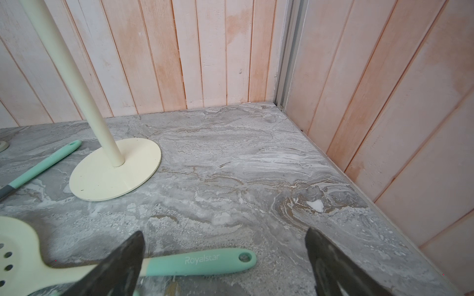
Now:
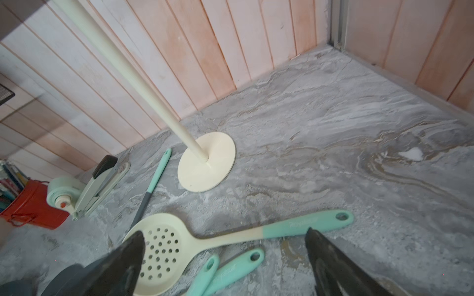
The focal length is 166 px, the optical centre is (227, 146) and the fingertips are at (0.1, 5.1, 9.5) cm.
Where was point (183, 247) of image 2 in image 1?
[16, 278]
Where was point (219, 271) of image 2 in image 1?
out of view
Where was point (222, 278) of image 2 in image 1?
out of view
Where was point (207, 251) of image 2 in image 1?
[54, 290]
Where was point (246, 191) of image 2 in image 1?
[151, 211]
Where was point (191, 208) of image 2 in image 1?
[67, 220]
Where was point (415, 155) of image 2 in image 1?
[318, 207]
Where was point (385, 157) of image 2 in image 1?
[295, 203]
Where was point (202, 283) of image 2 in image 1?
out of view
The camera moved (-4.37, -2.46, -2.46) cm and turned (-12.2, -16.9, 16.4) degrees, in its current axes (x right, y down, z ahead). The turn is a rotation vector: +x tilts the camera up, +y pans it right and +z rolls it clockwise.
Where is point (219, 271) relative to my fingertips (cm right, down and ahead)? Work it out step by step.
Same point in image 1: out of view, so can't triangulate
Depth ≈ 22.1 cm
Right of the camera ≈ -1.0 cm
Down from the camera ≈ 15.7 cm
Offset = (right, down, depth) - fingertips = (-1.0, 15.7, 22.1) - (0.1, 5.1, 9.5) = (-1.1, 10.6, 12.6) cm
Between the fingers? no
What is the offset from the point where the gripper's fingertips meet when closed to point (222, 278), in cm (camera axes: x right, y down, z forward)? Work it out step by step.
Same point in image 1: out of view, so can't triangulate
Depth ≈ 21.4 cm
Right of the camera ≈ -0.6 cm
Down from the camera ≈ 16.0 cm
Offset = (right, down, depth) - fingertips = (-0.6, 16.0, 21.4) - (0.1, 5.1, 9.5) = (-0.7, 10.9, 11.9) cm
Between the fingers? no
